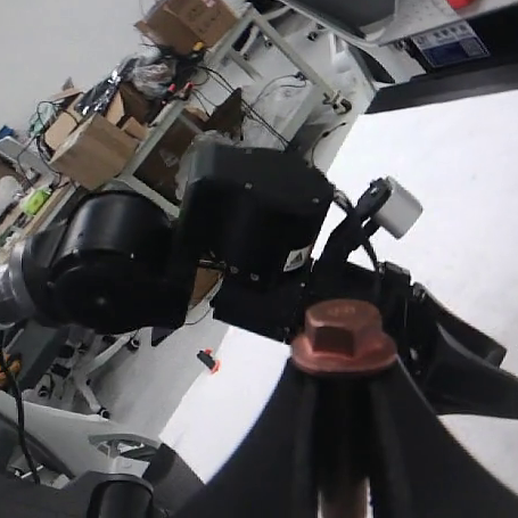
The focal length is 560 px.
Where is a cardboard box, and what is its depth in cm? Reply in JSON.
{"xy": [97, 150], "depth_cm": 230.6}
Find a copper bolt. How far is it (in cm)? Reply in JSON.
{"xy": [342, 340], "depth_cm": 9.8}
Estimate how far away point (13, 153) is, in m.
3.24
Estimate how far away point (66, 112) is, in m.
2.85
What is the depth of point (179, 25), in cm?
266.9
